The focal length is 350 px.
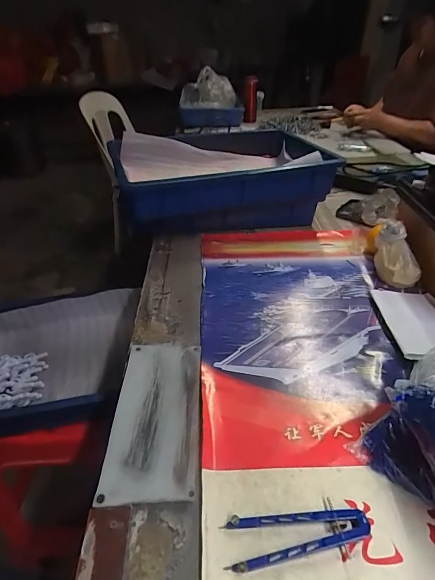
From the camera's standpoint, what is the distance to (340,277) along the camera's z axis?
62.7 centimetres

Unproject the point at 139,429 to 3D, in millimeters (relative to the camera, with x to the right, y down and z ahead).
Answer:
(-85, 152, 386)

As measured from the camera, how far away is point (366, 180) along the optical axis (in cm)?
94.4

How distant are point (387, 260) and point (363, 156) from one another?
2.544 feet

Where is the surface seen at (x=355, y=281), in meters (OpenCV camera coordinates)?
(0.239, -0.014, 0.617)

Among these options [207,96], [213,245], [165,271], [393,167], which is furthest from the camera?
[207,96]

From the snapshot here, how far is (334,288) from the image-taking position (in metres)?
0.61

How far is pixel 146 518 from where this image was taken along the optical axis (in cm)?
32.2

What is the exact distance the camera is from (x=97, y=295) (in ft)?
2.51

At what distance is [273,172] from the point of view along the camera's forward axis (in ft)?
2.07

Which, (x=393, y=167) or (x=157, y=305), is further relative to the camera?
(x=393, y=167)

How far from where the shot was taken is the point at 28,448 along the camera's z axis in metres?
0.59

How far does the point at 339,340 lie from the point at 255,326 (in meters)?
0.12

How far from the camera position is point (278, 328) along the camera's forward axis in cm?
52.4

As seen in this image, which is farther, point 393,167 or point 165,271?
point 393,167

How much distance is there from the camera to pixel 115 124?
6.327 ft

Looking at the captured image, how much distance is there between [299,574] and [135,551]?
0.452ft

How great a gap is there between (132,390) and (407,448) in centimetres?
29.8

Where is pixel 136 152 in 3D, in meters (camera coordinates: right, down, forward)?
(-0.190, -0.321, 0.828)

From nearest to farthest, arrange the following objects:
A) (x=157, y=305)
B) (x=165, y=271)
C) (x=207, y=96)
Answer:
(x=157, y=305) → (x=165, y=271) → (x=207, y=96)

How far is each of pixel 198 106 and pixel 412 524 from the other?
1.71 metres

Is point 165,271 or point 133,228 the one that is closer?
point 165,271

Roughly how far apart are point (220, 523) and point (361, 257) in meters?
0.53
